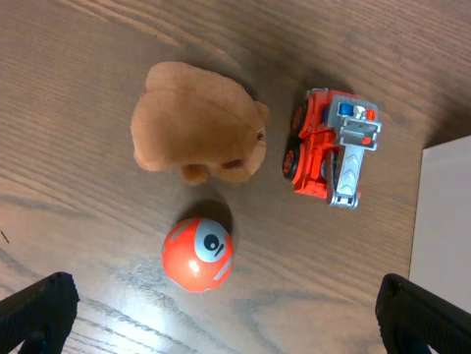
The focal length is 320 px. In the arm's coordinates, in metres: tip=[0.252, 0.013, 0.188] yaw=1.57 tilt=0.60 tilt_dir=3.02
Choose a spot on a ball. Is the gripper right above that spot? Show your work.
Ball: pixel (196, 254)
Spot straight below the gripper: (203, 249)
Gap right in the image: about -0.005 m
Gap up in the image: about -0.004 m
Image right, in the arm's axes = (cos(yaw), sin(yaw)) = (cos(1.57), sin(1.57)) = (0.001, 1.000)
Image up, in the arm's axes = (-sin(yaw), cos(yaw)) = (-1.000, 0.001)
Move = gap right * image right + gap up * image up = -0.005 * (0.001, 1.000) + (-0.004) * (-1.000, 0.001) = (0.004, -0.005) m
Goal = tip + move = (0.252, 0.013) + (0.004, -0.005) = (0.256, 0.008) m
Length of the move = sqrt(0.004^2 + (-0.005)^2) = 0.006 m
Lined up (within 0.02 m)? 0.006 < 0.02, so yes
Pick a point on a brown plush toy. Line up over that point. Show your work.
Brown plush toy: pixel (198, 118)
Spot straight below the gripper: (203, 249)
Gap right in the image: about -0.005 m
Gap up in the image: about 0.088 m
Image right, in the arm's axes = (cos(yaw), sin(yaw)) = (cos(1.57), sin(1.57)) = (0.001, 1.000)
Image up, in the arm's axes = (-sin(yaw), cos(yaw)) = (-1.000, 0.001)
Move = gap right * image right + gap up * image up = -0.005 * (0.001, 1.000) + 0.088 * (-1.000, 0.001) = (-0.088, -0.005) m
Goal = tip + move = (0.252, 0.013) + (-0.088, -0.005) = (0.164, 0.008) m
Length of the move = sqrt((-0.088)^2 + (-0.005)^2) = 0.088 m
Lined up before moving (within 0.02 m)? 0.088 >= 0.02, so no
